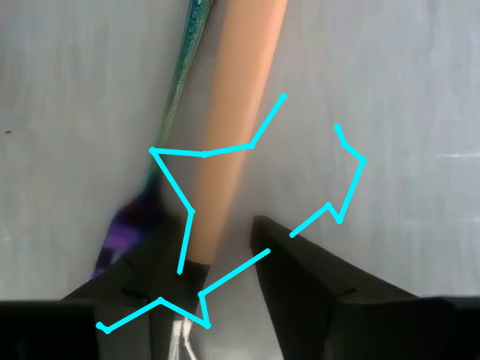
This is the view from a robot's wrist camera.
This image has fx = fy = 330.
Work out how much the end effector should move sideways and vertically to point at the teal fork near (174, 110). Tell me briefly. 1.6 cm to the left and 4.0 cm up, roughly.
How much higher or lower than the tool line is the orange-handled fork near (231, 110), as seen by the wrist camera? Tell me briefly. 4.2 cm up in the wrist view.
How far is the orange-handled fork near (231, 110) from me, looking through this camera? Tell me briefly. I'd estimate 8.9 cm.
